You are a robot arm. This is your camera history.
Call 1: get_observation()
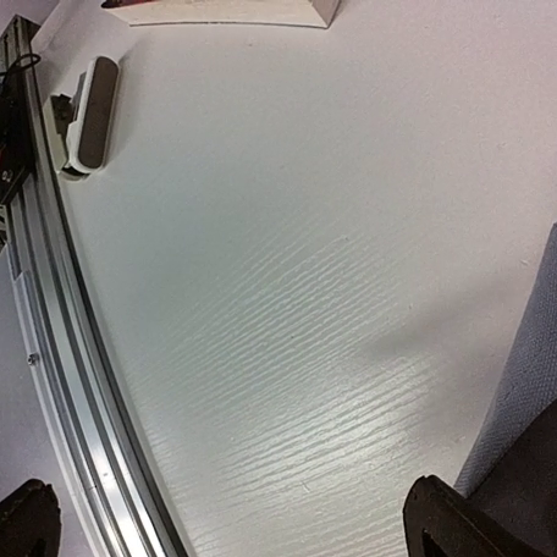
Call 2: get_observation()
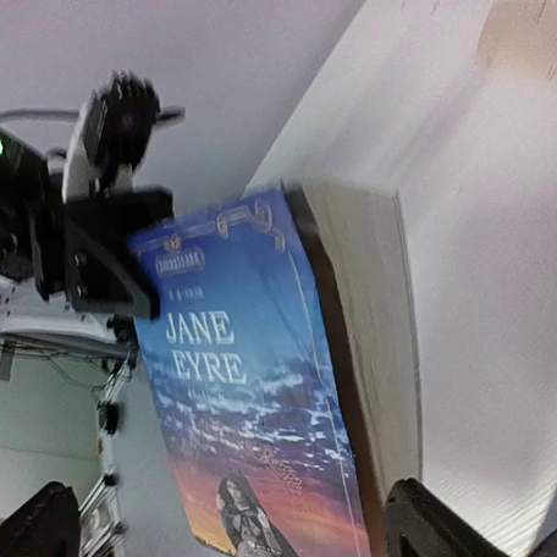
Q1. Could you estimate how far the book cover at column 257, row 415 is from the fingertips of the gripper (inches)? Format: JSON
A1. {"answer_in": 3}

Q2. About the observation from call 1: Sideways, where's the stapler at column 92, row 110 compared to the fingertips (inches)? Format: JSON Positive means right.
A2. {"right_in": -5}

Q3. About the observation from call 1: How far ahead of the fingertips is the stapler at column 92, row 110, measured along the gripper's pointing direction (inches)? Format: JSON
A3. {"answer_in": 11}

